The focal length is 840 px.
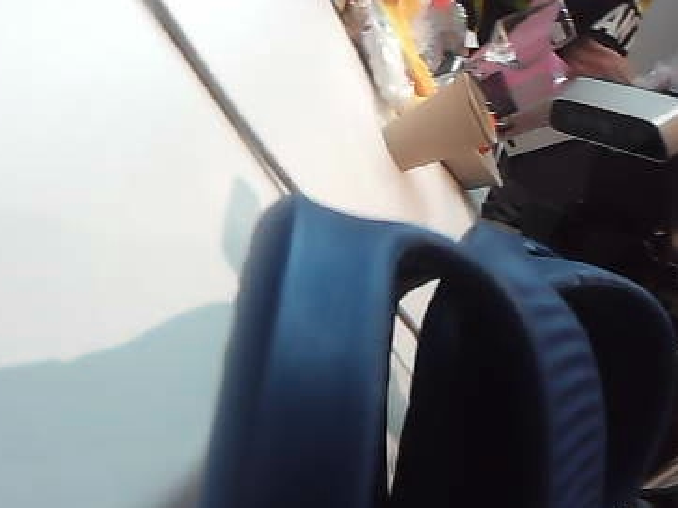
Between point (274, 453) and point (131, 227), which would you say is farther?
point (131, 227)

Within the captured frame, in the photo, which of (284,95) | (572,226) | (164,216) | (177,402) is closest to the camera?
(177,402)

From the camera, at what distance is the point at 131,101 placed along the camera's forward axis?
0.407 m

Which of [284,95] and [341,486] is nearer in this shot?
[341,486]

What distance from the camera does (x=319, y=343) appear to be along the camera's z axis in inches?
3.66

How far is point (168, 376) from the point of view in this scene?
1.119 ft

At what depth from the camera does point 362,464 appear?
8.8 cm

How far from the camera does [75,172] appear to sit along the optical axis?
33.8 centimetres

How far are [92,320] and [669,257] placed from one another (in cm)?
28.6

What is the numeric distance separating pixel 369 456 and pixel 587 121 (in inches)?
14.51

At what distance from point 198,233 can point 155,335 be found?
8.5 cm

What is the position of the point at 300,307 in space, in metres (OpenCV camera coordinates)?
(-0.004, 0.006, 0.095)

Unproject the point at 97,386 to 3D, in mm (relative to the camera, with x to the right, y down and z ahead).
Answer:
(-85, 47, 298)

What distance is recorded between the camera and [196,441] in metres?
0.341

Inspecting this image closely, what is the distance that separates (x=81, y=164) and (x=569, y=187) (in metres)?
0.254

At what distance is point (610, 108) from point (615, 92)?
0.61 inches

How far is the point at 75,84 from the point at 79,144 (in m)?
0.033

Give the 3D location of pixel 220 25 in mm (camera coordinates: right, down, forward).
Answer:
(-79, -153, 569)

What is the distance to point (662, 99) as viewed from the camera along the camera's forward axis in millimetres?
413

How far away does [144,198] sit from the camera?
14.99 inches

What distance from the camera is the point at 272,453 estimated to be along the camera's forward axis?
0.087 meters

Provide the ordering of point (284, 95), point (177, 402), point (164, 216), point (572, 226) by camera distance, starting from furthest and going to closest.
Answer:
point (284, 95) > point (572, 226) > point (164, 216) > point (177, 402)

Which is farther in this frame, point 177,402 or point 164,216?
point 164,216
